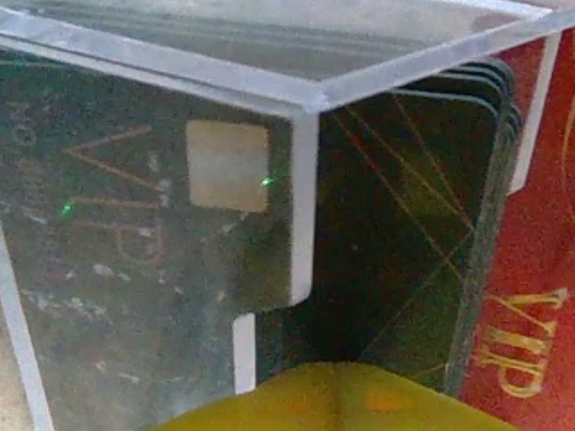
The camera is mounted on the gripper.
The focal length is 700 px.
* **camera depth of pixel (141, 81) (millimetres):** 67
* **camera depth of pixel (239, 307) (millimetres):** 83
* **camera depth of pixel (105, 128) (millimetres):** 73
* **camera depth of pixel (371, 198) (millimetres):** 76
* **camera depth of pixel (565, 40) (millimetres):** 91
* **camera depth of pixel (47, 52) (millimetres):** 69
